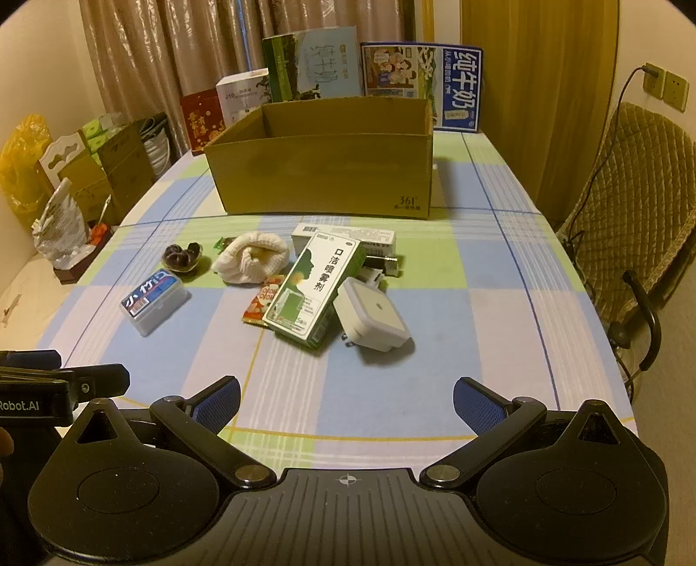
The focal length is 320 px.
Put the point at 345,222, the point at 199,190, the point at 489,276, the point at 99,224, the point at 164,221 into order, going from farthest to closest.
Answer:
1. the point at 99,224
2. the point at 199,190
3. the point at 164,221
4. the point at 345,222
5. the point at 489,276

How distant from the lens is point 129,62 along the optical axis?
3.815 ft

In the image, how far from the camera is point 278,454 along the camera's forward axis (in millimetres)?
248

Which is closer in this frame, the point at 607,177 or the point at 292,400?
the point at 292,400

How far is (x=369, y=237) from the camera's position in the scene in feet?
1.222

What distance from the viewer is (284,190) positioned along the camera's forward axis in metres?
0.459

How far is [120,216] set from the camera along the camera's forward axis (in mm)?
1097

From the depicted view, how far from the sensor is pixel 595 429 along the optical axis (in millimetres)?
65

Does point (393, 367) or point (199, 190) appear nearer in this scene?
point (393, 367)

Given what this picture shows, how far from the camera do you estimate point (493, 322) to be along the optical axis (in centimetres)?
32.0

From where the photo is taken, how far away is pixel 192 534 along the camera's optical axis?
0.038 metres

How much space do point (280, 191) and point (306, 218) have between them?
58 mm

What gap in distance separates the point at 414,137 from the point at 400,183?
0.235 feet

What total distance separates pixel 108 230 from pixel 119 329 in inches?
36.12

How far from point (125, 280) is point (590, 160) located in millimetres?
1264

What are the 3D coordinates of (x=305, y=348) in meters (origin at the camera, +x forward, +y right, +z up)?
(0.320, -0.042, -0.046)

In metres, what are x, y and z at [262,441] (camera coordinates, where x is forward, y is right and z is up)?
(0.256, -0.073, -0.121)

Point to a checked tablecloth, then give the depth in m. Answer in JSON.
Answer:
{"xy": [457, 348], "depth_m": 0.304}
